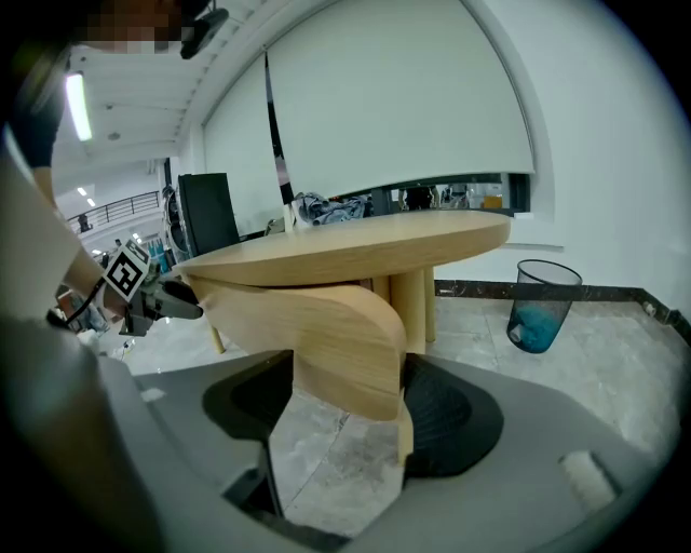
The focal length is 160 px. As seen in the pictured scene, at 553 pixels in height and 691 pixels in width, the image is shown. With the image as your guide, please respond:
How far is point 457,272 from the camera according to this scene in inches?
28.10

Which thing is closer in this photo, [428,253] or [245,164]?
[428,253]

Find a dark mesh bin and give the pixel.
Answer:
(542,306)

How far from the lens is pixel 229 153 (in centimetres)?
145.2

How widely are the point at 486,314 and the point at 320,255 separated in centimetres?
81.7

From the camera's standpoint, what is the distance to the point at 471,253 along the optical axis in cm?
6.9

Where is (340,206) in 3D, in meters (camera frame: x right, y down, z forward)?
(-0.045, -0.425, 0.999)

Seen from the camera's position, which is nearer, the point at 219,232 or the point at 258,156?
the point at 219,232

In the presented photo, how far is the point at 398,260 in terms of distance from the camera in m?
0.066

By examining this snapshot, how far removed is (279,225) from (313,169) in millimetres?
515

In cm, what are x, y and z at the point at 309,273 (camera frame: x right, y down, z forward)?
(-1.7, 0.0, 7.3)

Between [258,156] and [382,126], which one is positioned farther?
[258,156]

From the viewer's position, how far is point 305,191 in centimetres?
124.4

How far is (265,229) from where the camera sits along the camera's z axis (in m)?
1.578

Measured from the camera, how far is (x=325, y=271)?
7.1cm

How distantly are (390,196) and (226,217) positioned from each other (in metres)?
1.261

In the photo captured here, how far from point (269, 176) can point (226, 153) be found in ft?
3.374

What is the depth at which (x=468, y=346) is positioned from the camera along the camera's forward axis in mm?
462
